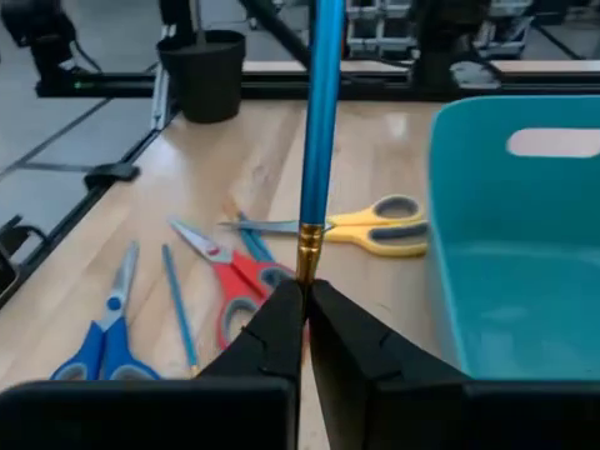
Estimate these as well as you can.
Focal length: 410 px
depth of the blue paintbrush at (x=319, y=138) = 9.5 cm
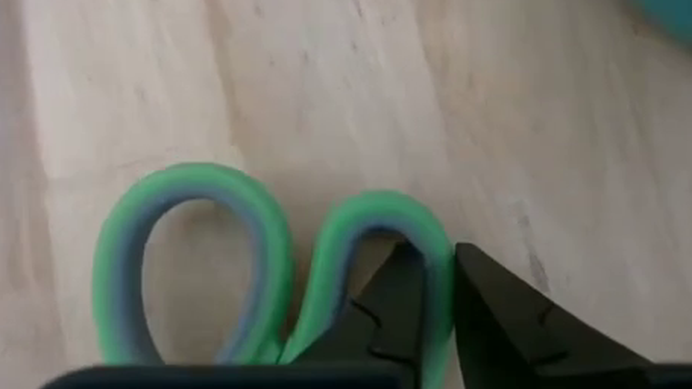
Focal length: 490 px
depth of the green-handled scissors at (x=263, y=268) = 10.2 cm
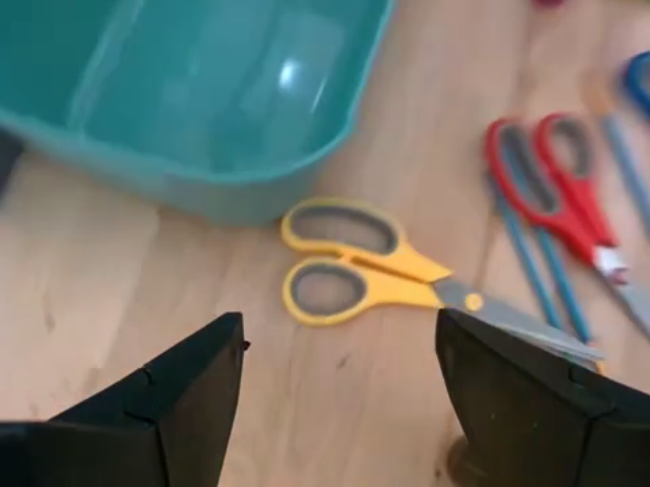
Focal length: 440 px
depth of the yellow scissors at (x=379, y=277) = 24.7 cm
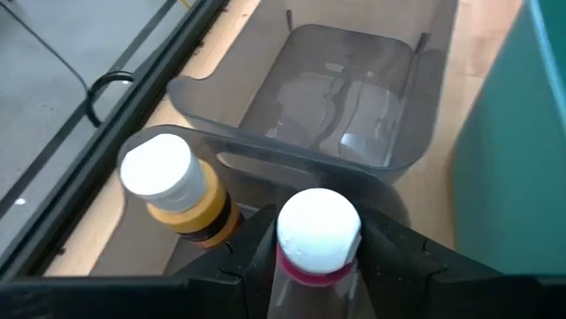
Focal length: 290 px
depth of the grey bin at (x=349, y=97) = 24.1 cm
